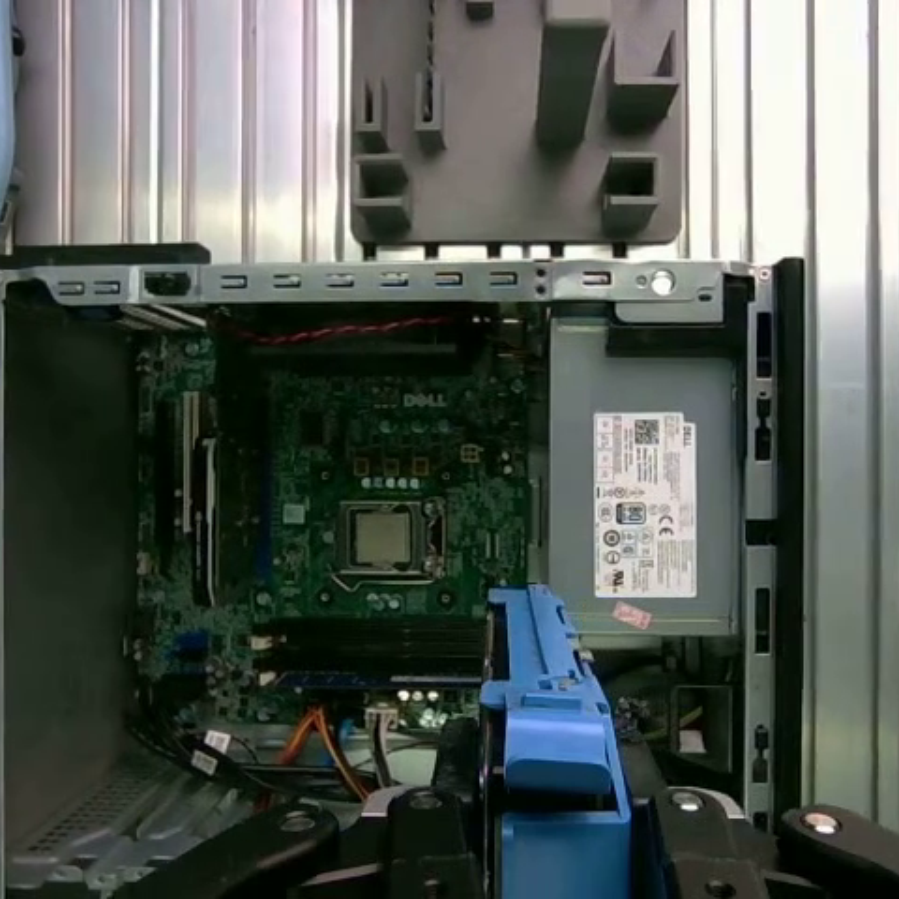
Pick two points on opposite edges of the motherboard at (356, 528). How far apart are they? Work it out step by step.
Physical span ~ 24.2 cm
Edge pixels: (139, 526), (528, 531)
Apparent span = sqrt((528 - 139)**2 + (531 - 526)**2) = 389 px
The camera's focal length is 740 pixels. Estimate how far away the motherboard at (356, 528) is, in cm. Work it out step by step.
Distance from the camera = focal length * physical span / apparent span = 740 * 24.2 / 389 = 46.0 cm
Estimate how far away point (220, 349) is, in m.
0.387
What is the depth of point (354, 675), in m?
0.439
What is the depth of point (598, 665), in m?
0.458
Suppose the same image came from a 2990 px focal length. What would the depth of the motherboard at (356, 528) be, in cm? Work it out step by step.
Distance from the camera = focal length * physical span / apparent span = 2990 * 24.2 / 389 = 186.0 cm
